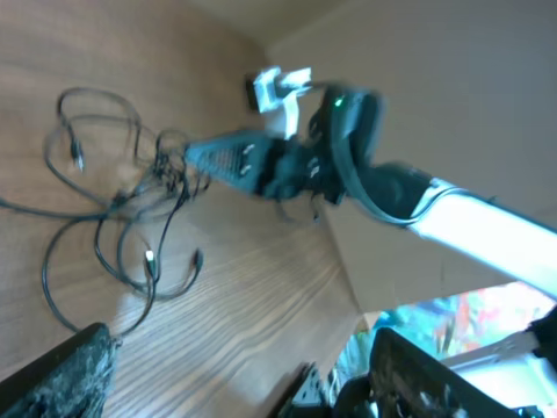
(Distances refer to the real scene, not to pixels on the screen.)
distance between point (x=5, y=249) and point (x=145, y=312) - 160mm
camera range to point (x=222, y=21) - 832mm
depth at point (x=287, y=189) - 384mm
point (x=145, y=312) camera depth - 408mm
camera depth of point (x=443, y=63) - 879mm
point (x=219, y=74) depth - 739mm
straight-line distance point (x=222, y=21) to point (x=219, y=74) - 179mm
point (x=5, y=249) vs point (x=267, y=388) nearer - point (x=5, y=249)
